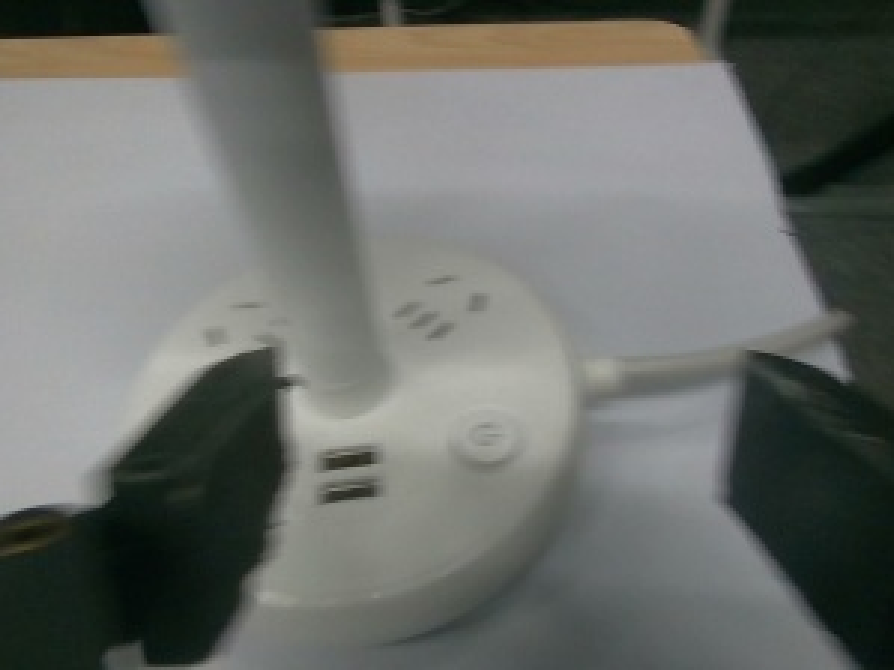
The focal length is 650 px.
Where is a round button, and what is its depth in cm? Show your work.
Position in the image: (482, 432)
Edges: (452, 438), (521, 438)
Span in the image = 521 - 452 = 69 px
True span ≈ 1.6 cm
Distance = focal length · true span / span in the image = 650 · 1.6 / 69 = 15.1 cm
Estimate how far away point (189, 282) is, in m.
0.242
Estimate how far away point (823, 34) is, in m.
1.562
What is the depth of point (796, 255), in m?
0.232
